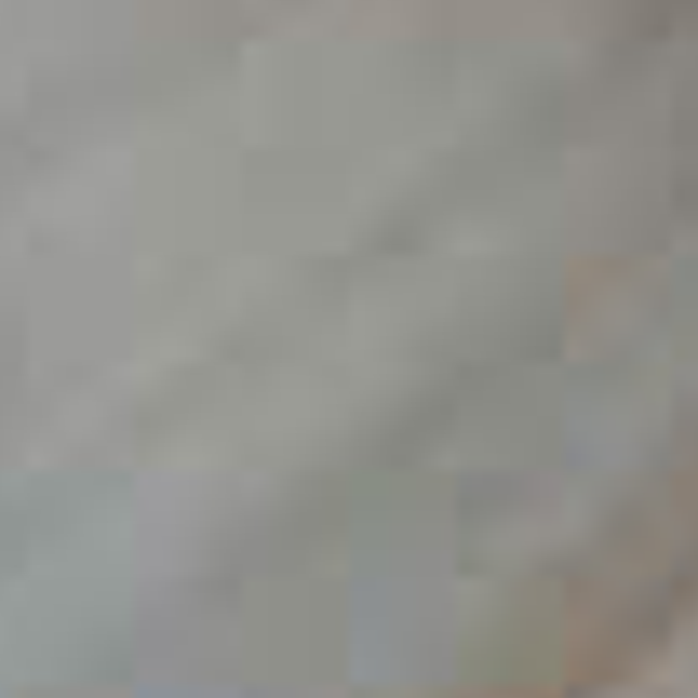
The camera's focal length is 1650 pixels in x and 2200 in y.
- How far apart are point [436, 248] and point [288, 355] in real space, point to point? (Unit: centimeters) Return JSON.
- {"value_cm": 3}
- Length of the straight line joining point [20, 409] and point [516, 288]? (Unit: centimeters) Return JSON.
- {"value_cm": 10}
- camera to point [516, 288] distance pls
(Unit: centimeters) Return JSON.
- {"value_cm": 31}
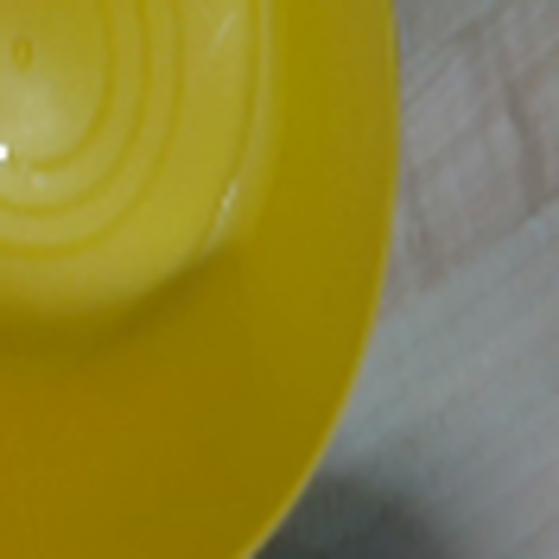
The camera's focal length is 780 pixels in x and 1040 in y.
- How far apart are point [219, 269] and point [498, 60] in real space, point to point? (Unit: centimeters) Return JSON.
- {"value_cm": 6}
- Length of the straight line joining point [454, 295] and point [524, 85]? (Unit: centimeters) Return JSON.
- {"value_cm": 4}
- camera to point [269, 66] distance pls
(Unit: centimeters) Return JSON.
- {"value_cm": 15}
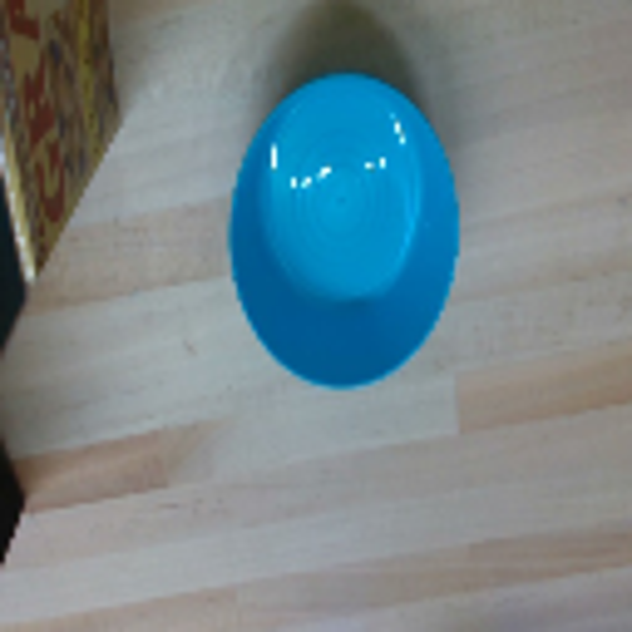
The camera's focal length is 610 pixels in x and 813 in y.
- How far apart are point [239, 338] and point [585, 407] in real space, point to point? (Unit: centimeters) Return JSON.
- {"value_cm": 22}
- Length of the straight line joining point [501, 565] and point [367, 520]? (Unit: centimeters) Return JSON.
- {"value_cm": 10}
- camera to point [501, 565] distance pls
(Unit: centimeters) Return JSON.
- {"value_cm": 44}
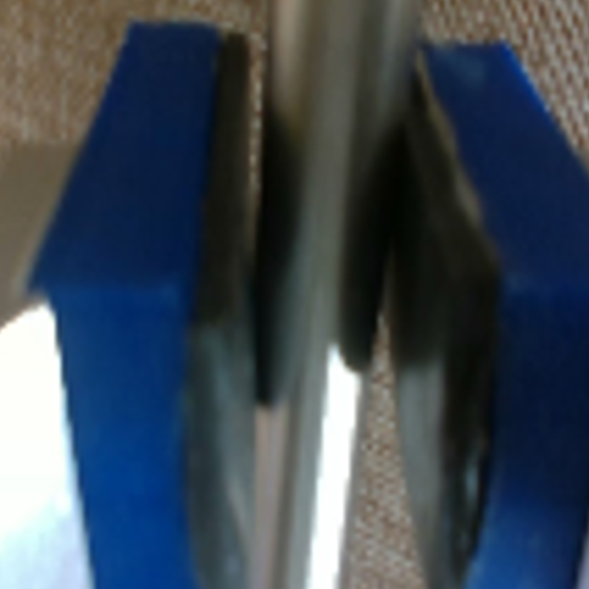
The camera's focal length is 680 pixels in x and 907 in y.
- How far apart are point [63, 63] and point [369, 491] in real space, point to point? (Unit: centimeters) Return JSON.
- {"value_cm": 17}
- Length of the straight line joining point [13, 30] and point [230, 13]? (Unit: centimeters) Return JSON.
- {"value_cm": 9}
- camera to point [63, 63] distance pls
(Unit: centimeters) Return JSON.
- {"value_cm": 26}
